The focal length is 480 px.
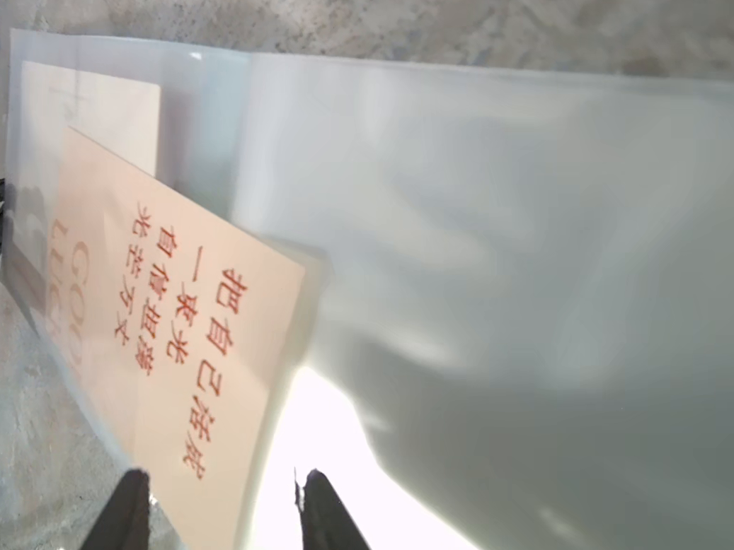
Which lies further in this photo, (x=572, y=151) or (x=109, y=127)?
(x=109, y=127)

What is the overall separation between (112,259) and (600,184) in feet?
0.532

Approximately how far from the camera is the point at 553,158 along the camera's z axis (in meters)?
0.105

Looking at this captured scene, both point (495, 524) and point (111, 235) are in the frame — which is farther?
point (111, 235)

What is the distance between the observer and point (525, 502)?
116 millimetres

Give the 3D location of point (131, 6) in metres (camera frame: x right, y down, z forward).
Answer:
(-0.101, -0.109, 0.180)

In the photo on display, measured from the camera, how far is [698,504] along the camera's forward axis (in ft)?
0.334

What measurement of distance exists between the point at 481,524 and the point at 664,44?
0.095m

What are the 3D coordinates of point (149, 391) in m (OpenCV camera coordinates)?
(-0.080, 0.041, 0.166)

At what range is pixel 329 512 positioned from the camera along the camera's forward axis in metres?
0.084

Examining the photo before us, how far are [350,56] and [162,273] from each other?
0.091 meters

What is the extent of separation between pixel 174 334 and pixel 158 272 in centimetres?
2.2

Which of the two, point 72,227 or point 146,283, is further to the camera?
point 72,227

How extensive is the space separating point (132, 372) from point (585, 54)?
0.545 ft

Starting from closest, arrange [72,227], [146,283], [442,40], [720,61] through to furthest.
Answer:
1. [720,61]
2. [442,40]
3. [146,283]
4. [72,227]

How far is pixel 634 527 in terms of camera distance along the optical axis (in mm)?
107

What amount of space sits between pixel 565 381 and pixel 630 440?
13mm

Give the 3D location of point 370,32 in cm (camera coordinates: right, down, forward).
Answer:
(0.0, -5.8, 12.2)

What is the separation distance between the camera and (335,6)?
127 mm

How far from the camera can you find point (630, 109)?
9.8 cm

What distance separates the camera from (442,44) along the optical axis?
113 millimetres

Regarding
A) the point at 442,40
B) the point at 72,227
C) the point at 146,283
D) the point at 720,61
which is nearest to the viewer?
the point at 720,61

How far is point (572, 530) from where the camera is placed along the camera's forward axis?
113mm
